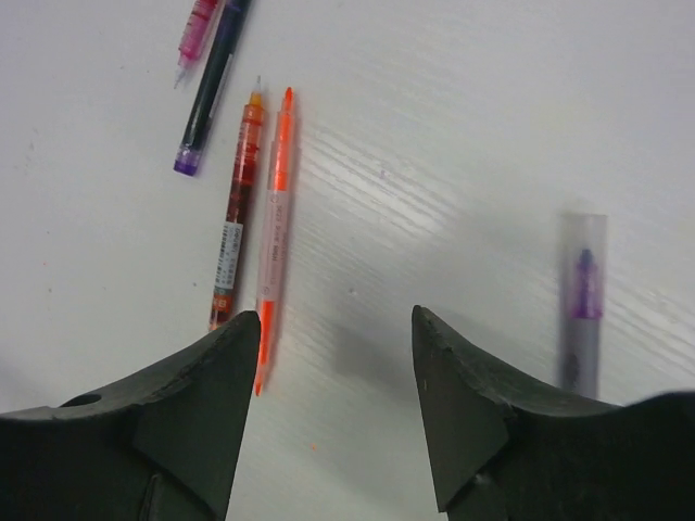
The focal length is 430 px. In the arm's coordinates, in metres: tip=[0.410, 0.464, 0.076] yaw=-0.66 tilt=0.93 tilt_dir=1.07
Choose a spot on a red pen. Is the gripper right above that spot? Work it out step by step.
Red pen: at (234, 223)
Where the gripper would land: (355, 310)
Offset right in the image ≈ -0.053 m
Offset up in the image ≈ 0.039 m
Image right, in the arm's axes = (cos(yaw), sin(yaw)) = (cos(-0.66), sin(-0.66)) = (0.790, -0.613)
Image up, in the arm's axes = (-sin(yaw), cos(yaw)) = (0.613, 0.790)
Move = offset right * image right + offset up * image up = -0.053 * (0.790, -0.613) + 0.039 * (0.613, 0.790) = (-0.018, 0.063) m
Target = tip + move = (0.410, 0.464) + (-0.018, 0.063) = (0.392, 0.527) m
Length of the move = sqrt((-0.018)^2 + 0.063^2) = 0.066 m
Lined up (within 0.02 m)? 0.066 >= 0.02, so no
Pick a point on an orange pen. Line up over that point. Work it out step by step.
Orange pen: at (274, 233)
Where the gripper would land: (355, 310)
Offset right in the image ≈ -0.035 m
Offset up in the image ≈ 0.034 m
Image right, in the arm's axes = (cos(yaw), sin(yaw)) = (cos(-0.66), sin(-0.66)) = (0.790, -0.613)
Image up, in the arm's axes = (-sin(yaw), cos(yaw)) = (0.613, 0.790)
Move = offset right * image right + offset up * image up = -0.035 * (0.790, -0.613) + 0.034 * (0.613, 0.790) = (-0.007, 0.048) m
Target = tip + move = (0.410, 0.464) + (-0.007, 0.048) = (0.403, 0.512) m
Length of the move = sqrt((-0.007)^2 + 0.048^2) = 0.049 m
Lined up before moving (within 0.02 m)? 0.049 >= 0.02, so no
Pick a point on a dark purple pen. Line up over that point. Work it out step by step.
Dark purple pen: at (212, 92)
Where the gripper would land: (355, 310)
Offset right in the image ≈ -0.062 m
Offset up in the image ≈ 0.098 m
Image right, in the arm's axes = (cos(yaw), sin(yaw)) = (cos(-0.66), sin(-0.66)) = (0.790, -0.613)
Image up, in the arm's axes = (-sin(yaw), cos(yaw)) = (0.613, 0.790)
Move = offset right * image right + offset up * image up = -0.062 * (0.790, -0.613) + 0.098 * (0.613, 0.790) = (0.011, 0.115) m
Target = tip + move = (0.410, 0.464) + (0.011, 0.115) = (0.421, 0.579) m
Length of the move = sqrt(0.011^2 + 0.115^2) = 0.116 m
Lined up before moving (within 0.02 m)? 0.116 >= 0.02, so no
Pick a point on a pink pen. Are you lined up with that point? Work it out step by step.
Pink pen: at (199, 27)
Where the gripper would land: (355, 310)
Offset right in the image ≈ -0.069 m
Offset up in the image ≈ 0.128 m
Image right, in the arm's axes = (cos(yaw), sin(yaw)) = (cos(-0.66), sin(-0.66)) = (0.790, -0.613)
Image up, in the arm's axes = (-sin(yaw), cos(yaw)) = (0.613, 0.790)
Move = offset right * image right + offset up * image up = -0.069 * (0.790, -0.613) + 0.128 * (0.613, 0.790) = (0.024, 0.143) m
Target = tip + move = (0.410, 0.464) + (0.024, 0.143) = (0.434, 0.607) m
Length of the move = sqrt(0.024^2 + 0.143^2) = 0.145 m
Lined up (within 0.02 m)? 0.145 >= 0.02, so no
